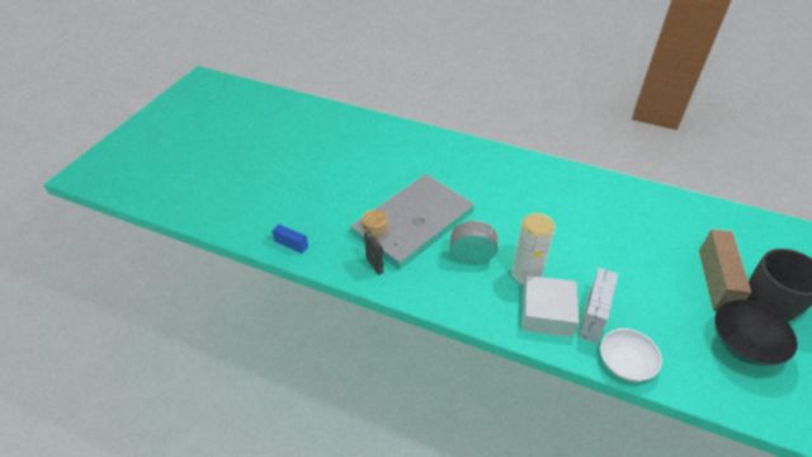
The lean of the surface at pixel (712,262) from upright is 1°.
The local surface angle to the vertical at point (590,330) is 0°.
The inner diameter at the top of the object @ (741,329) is 11.6 cm.
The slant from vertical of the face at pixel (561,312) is 89°.
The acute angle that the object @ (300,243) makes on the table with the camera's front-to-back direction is 62°.
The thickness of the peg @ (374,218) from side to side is 4.7 cm.
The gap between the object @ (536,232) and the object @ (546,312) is 0.9 cm.
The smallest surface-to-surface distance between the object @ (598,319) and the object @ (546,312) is 0.7 cm.
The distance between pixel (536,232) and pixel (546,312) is 12.9 cm.
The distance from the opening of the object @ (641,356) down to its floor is 2.1 cm.
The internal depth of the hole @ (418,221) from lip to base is 0.6 cm.
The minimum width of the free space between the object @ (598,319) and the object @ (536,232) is 8.5 cm.
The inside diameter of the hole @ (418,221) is 2.5 cm.
